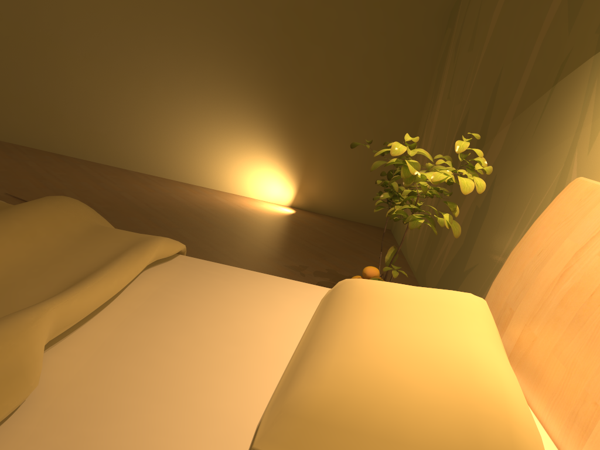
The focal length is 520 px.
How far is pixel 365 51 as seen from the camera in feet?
13.6

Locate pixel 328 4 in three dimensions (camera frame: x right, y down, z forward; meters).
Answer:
(0.22, -1.72, 4.06)

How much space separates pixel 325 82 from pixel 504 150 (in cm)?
220

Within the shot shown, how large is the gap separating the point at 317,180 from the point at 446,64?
4.47 feet

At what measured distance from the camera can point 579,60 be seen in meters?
1.78

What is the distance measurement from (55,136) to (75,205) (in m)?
3.20

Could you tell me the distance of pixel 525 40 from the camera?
2327 millimetres

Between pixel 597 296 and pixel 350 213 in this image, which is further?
pixel 350 213

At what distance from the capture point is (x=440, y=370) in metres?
0.89

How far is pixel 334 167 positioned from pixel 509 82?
208 cm

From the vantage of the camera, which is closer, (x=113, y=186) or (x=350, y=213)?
(x=113, y=186)

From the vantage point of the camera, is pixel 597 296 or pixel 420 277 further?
pixel 420 277

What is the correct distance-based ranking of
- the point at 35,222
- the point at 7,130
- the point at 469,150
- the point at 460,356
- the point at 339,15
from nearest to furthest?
the point at 460,356 → the point at 35,222 → the point at 469,150 → the point at 339,15 → the point at 7,130

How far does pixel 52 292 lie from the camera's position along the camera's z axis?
1.12 metres

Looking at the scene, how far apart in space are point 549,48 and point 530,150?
1.38ft

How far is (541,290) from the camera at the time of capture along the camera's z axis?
1.33 m

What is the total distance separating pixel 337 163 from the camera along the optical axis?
435 cm

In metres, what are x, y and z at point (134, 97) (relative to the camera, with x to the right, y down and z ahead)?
(-1.37, -1.05, 4.29)

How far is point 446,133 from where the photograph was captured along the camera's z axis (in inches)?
131

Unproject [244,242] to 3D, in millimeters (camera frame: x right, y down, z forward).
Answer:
(-343, 109, 3183)

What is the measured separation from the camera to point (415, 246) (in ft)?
11.4

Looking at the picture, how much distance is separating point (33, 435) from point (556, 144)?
5.76 ft

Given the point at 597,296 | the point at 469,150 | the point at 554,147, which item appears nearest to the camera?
the point at 597,296
